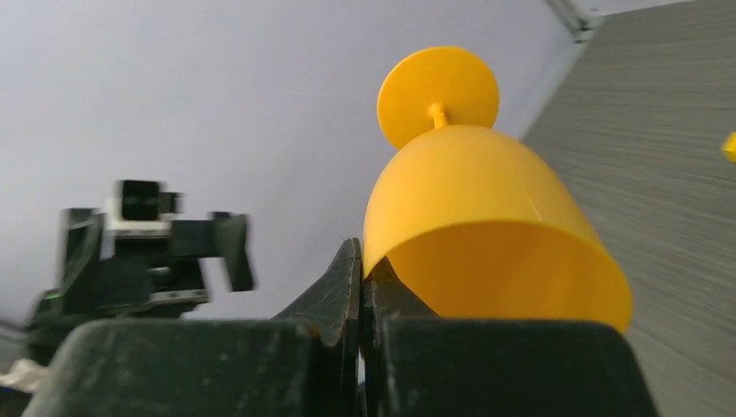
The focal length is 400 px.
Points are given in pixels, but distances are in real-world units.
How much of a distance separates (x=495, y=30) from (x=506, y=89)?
0.381 ft

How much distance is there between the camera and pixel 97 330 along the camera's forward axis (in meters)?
0.034

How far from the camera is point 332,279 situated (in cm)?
10.7

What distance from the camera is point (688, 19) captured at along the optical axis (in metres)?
0.602

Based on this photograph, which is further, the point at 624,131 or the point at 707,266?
the point at 624,131

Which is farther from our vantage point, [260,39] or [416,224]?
[260,39]

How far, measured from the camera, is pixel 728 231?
0.424 metres

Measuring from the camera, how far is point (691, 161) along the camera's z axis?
49.1 cm

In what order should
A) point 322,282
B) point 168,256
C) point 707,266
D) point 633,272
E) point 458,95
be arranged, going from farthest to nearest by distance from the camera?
point 633,272, point 707,266, point 168,256, point 458,95, point 322,282

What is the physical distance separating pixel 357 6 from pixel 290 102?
195 mm

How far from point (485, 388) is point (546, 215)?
85 mm

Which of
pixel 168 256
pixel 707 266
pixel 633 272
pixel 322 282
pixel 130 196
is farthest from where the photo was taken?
pixel 633 272

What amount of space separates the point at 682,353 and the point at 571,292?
387 millimetres

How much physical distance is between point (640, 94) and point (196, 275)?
25.83 inches

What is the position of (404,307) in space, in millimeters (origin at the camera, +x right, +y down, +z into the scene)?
(8, 22, 88)

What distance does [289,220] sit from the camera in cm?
73.8

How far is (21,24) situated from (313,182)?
0.453 meters

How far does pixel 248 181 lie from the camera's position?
0.693 m

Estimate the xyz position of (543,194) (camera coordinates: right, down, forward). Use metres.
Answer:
(0.050, -0.004, 0.115)

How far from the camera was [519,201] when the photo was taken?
109 mm

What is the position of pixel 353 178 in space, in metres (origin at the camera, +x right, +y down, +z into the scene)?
(-0.027, -0.056, 0.758)

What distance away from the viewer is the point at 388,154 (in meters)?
0.769
